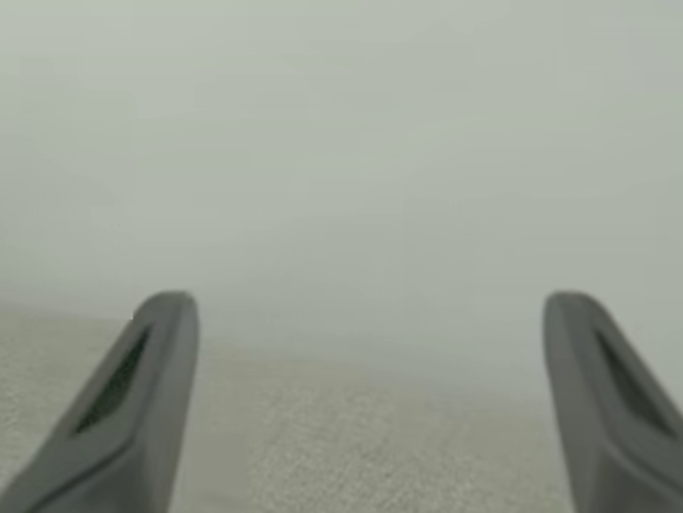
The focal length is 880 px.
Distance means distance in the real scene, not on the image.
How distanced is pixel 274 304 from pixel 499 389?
0.164m

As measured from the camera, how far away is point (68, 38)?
0.599 m

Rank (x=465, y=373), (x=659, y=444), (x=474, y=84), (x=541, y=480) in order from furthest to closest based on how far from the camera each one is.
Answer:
(x=465, y=373) → (x=474, y=84) → (x=541, y=480) → (x=659, y=444)

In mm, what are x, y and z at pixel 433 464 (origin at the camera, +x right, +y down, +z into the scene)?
(33, 76, 314)

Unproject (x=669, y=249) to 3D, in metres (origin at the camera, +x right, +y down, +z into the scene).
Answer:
(0.184, -0.004, 0.484)

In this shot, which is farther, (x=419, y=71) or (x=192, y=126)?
(x=192, y=126)

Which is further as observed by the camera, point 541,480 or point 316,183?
point 316,183

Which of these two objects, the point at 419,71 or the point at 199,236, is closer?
the point at 419,71

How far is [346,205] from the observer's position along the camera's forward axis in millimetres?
554

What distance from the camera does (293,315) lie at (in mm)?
597

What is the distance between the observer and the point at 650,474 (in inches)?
3.05

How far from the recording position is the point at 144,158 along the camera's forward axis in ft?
1.985

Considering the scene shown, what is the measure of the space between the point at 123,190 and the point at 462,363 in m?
0.269

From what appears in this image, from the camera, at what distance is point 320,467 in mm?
308

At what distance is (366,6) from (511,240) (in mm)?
163

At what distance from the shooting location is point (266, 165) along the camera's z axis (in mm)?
569

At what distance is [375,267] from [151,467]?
475mm

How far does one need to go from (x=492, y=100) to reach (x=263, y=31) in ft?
0.493

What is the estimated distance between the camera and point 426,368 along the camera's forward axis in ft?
1.861

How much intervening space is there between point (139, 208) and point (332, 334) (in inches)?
6.57

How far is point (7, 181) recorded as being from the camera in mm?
662

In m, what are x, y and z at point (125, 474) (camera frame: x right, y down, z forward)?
(-0.021, 0.021, 0.083)

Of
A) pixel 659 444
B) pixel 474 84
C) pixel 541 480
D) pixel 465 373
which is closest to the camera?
pixel 659 444
